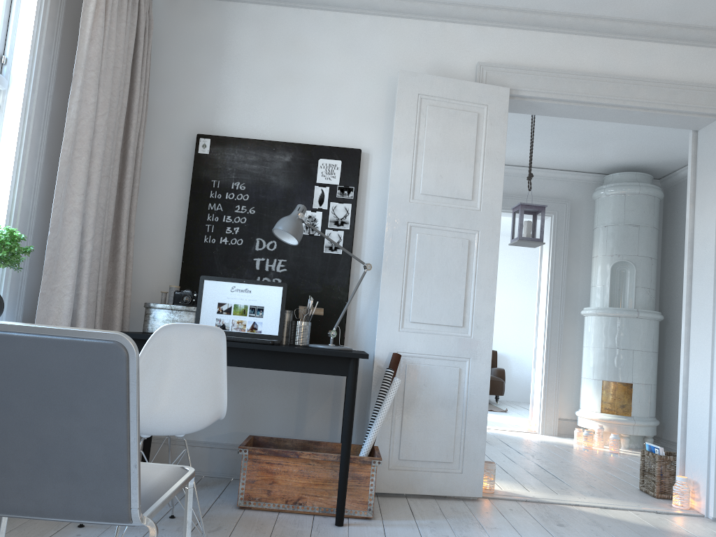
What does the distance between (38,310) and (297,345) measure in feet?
3.96

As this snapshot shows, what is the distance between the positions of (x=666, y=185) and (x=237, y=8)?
5.03 m

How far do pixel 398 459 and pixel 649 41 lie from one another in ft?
9.42

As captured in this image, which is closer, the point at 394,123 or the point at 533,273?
the point at 394,123

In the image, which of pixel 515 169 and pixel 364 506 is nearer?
pixel 364 506

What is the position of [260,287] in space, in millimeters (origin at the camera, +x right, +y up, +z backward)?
(-497, -36, -3156)

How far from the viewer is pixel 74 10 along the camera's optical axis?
10.1 ft

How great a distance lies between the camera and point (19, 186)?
2.70m

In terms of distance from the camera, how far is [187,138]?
361cm

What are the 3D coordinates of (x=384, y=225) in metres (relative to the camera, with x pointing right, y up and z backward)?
(0.15, 0.30, -3.43)

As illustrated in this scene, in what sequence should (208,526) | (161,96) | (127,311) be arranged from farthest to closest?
(161,96) → (127,311) → (208,526)

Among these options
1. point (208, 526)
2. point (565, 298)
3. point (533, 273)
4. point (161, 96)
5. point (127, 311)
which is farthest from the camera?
point (533, 273)

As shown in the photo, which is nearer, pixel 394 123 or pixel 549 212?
pixel 394 123

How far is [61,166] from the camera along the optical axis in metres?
2.65

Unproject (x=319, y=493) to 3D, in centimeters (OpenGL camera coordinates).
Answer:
(-18, -98, -286)

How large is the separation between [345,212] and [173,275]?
104 cm

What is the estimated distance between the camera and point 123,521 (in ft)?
3.86

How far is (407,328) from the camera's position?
3.39 m

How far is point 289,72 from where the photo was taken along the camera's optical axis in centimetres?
366

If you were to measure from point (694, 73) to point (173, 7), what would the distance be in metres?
3.14

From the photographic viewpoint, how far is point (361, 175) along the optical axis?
3.61 meters

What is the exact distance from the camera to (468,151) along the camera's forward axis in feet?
11.6

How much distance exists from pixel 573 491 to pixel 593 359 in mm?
2575
